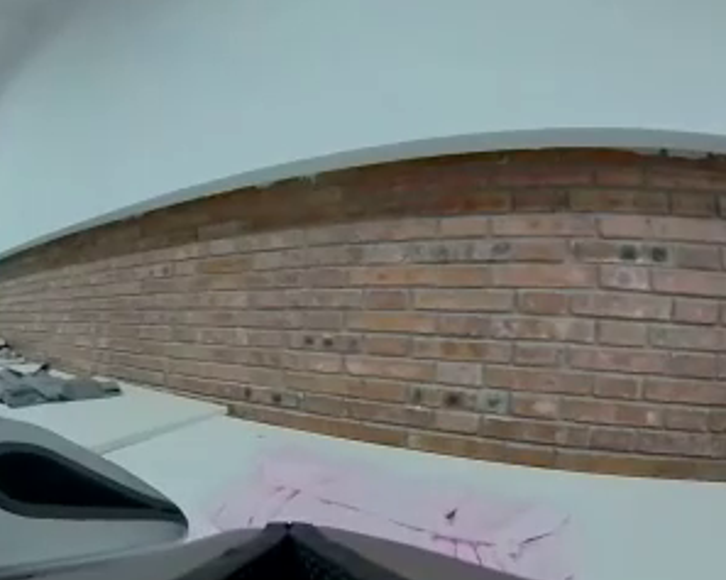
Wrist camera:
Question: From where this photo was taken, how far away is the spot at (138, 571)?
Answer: 2 inches

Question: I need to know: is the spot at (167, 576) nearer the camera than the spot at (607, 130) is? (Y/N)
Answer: Y

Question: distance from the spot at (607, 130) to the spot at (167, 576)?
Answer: 22 inches

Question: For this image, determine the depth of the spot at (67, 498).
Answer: 4 inches

